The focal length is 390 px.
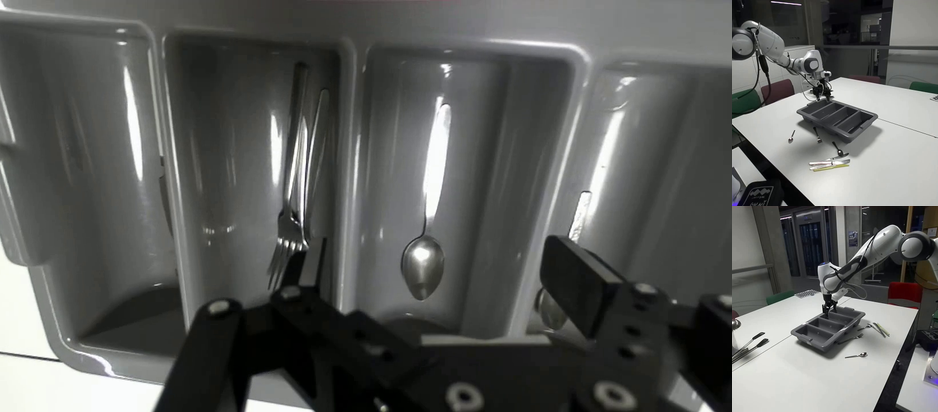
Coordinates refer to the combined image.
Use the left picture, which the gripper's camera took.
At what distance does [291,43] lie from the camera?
0.747ft

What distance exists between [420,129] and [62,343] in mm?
362

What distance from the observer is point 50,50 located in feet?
0.92

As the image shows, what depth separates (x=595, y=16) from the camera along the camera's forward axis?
0.662 feet

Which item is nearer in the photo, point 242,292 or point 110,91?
point 110,91

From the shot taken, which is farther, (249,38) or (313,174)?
(313,174)

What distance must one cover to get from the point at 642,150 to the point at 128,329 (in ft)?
1.53

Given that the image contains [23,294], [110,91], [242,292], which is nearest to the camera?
[110,91]

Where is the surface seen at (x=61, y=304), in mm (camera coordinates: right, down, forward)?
(-254, 84, 333)

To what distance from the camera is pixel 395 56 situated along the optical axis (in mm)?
233

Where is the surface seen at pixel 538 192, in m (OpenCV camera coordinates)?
(0.112, -0.008, 0.246)

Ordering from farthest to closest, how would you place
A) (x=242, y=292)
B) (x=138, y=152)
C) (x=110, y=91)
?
(x=242, y=292) > (x=138, y=152) > (x=110, y=91)

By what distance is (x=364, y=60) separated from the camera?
0.734ft

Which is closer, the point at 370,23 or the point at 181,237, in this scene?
the point at 370,23

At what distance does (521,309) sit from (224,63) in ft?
0.94

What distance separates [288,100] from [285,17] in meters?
0.12

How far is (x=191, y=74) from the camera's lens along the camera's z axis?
0.26 meters

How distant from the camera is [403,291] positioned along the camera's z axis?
0.38m

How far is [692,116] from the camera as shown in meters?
0.28

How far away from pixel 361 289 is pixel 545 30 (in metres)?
0.26

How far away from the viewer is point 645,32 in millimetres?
202

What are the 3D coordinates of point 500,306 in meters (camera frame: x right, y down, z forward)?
(0.110, 0.080, 0.309)

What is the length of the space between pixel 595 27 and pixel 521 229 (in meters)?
0.13
